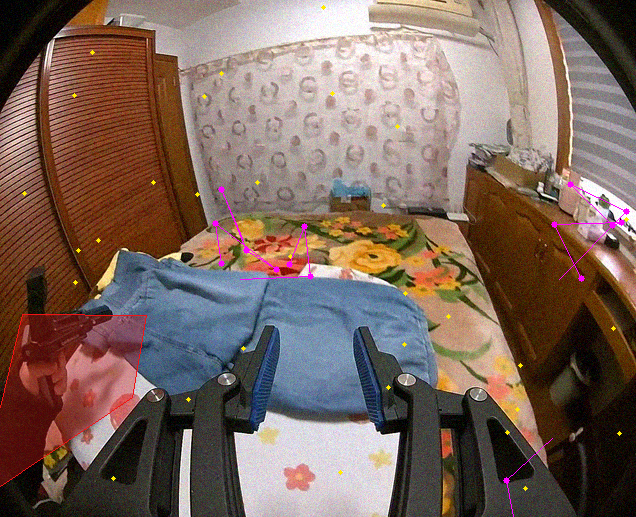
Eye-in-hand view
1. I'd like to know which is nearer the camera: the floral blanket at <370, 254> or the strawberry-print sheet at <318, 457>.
the strawberry-print sheet
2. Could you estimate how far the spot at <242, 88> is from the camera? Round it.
162 cm
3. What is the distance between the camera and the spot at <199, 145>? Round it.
195 cm
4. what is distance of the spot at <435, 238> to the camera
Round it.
106 cm
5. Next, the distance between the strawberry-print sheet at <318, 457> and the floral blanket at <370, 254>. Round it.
83 cm
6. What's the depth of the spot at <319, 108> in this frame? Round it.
163 cm
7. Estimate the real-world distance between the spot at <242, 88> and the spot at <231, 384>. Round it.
227 cm
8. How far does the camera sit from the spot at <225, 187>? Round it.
213 cm
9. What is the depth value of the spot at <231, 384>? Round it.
8 cm
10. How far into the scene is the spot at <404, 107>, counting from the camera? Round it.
149 cm
